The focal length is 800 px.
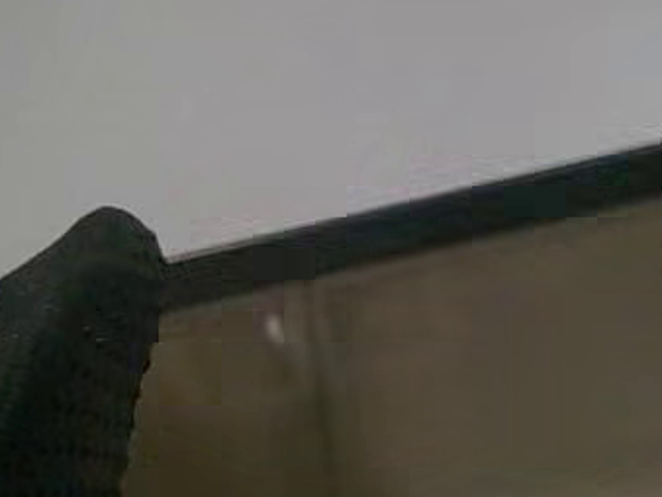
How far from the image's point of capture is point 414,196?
188 mm

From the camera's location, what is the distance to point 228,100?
0.228 m

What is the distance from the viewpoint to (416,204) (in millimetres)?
187

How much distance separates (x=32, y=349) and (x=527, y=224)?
0.145 meters

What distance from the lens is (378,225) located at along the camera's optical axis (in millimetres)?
189

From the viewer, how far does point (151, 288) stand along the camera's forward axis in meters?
0.097

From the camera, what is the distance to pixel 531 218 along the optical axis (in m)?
0.193

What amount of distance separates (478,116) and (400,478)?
29.56 inches

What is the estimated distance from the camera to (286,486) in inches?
36.28

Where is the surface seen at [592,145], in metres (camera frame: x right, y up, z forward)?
(0.062, 0.025, 0.188)

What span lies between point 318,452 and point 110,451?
0.881 m

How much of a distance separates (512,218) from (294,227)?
52mm

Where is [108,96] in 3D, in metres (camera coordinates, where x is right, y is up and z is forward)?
(-0.067, 0.046, 0.238)

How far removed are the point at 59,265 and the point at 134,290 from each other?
11 mm

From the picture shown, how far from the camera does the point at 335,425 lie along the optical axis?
3.139 ft

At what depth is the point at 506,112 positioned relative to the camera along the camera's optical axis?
20.2 centimetres

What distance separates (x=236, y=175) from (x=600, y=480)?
75.4cm

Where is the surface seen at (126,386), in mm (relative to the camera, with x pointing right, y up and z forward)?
(-22, -15, 89)
